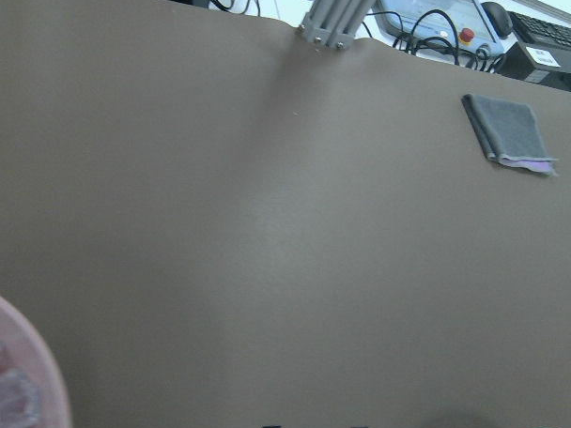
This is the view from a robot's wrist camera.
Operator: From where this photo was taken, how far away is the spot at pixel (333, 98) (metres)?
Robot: 0.521m.
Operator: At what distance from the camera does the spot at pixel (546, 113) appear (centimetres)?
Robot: 65.6cm.
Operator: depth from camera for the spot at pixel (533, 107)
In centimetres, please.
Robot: 65.2cm.
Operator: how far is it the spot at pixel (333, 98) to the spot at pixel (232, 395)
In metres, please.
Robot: 0.354m.
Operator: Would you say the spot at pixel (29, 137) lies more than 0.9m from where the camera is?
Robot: Nope.
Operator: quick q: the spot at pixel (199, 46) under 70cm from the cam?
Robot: Yep.
